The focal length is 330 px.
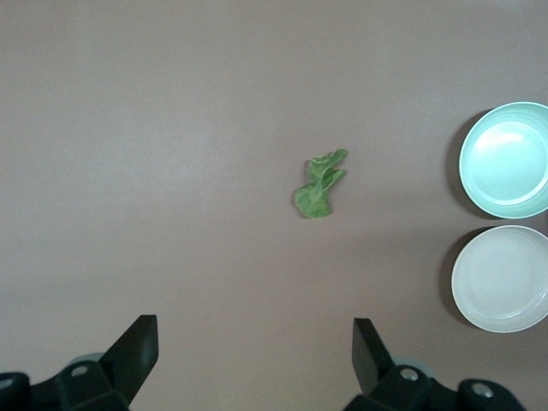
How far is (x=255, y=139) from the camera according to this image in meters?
0.59

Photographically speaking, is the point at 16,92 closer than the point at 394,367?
No

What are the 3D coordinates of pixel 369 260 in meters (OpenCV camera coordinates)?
(0.171, 0.095, 0.611)

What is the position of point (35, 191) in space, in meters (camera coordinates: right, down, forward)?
(-0.447, -0.033, 0.609)

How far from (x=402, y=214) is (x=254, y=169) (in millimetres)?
280

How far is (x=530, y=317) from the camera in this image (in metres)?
0.60

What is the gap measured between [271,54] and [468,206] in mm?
445

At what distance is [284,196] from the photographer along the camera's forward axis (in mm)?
602

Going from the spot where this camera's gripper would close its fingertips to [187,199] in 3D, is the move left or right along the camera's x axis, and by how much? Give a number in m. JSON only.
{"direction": "left", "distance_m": 0.152}

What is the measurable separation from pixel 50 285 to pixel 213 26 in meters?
0.57

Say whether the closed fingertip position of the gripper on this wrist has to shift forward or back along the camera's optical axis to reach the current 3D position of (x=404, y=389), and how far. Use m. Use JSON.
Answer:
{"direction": "back", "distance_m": 0.065}

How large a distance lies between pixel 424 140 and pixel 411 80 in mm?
106

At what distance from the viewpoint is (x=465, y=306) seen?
1.972 ft

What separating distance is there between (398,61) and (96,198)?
23.37 inches

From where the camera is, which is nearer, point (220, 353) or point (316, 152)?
point (316, 152)

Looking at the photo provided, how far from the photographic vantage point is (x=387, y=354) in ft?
0.39

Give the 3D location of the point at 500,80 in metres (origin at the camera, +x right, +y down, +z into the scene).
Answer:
(0.388, -0.224, 0.570)

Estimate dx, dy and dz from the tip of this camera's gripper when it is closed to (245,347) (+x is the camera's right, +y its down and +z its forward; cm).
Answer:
(-5.0, 20.3, 47.1)

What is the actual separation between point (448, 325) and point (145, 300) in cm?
57.4

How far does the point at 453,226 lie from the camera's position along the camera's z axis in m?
0.60

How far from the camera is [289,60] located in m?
0.57

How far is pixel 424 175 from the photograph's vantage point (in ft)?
1.94

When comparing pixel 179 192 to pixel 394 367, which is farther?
pixel 179 192

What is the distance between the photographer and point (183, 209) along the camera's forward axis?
60.8cm

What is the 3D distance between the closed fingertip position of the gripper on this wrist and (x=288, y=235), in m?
0.45
